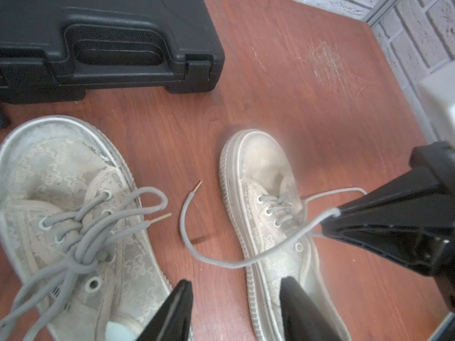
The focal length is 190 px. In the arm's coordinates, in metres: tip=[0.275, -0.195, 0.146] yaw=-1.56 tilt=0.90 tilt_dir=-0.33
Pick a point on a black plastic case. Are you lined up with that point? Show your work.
Black plastic case: at (48, 50)
Going straight down, the gripper lands at: (191, 267)
Offset right in the picture: about -0.143 m
Offset up in the picture: about 0.163 m
Picture right, in the arm's axes = (cos(yaw), sin(yaw)) = (cos(-1.56), sin(-1.56)) = (0.011, -1.000)
Picture up, in the arm's axes = (-sin(yaw), cos(yaw)) = (1.000, 0.011)
Move = offset right * picture right + offset up * picture up = -0.143 * (0.011, -1.000) + 0.163 * (1.000, 0.011) = (0.161, 0.145) m
Goal = tip + move = (0.275, -0.195) + (0.161, 0.145) = (0.436, -0.050) m
Length of the move = sqrt(0.161^2 + 0.145^2) = 0.217 m
Lined up (within 0.02 m)? 0.217 >= 0.02, so no
